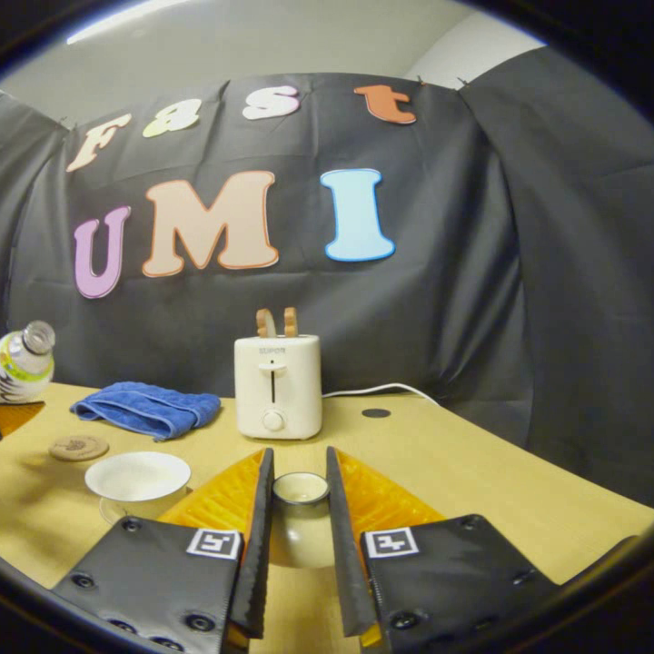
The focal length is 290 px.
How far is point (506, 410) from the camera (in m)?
0.56
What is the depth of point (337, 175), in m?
0.67
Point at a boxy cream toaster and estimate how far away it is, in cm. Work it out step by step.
Position in the image: (277, 386)
Edge pixels: (234, 376), (321, 372)
Size in pixels = √((321 - 234)² + (376 - 372)²) = 87 px
Actual size ≈ 12.7 cm
Distance from the camera = focal length × actual size / size in pixels = 290 × 12.7 / 87 = 42.3 cm
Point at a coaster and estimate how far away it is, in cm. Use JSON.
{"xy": [78, 447], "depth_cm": 28.8}
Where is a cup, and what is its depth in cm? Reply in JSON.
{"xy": [299, 518], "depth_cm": 9.8}
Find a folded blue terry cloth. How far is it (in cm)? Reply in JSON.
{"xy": [148, 408], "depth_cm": 42.5}
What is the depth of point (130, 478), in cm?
16.6
